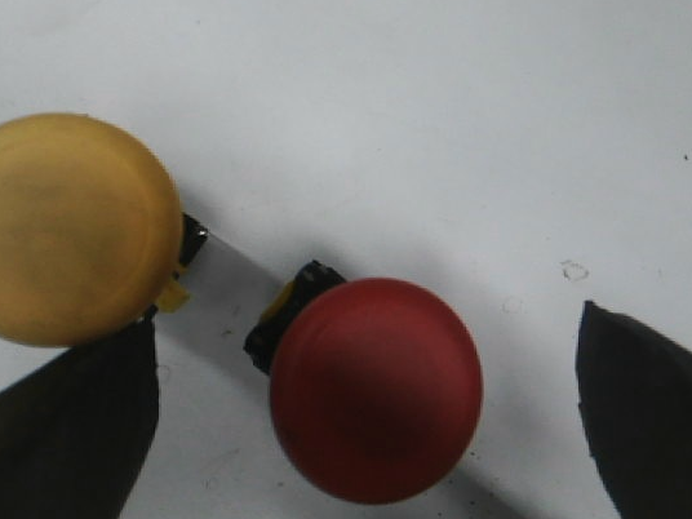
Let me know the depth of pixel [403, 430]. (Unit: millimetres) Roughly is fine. 114
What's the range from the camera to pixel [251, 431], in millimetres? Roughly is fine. 184
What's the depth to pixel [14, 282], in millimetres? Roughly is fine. 104
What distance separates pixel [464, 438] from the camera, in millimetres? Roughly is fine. 116
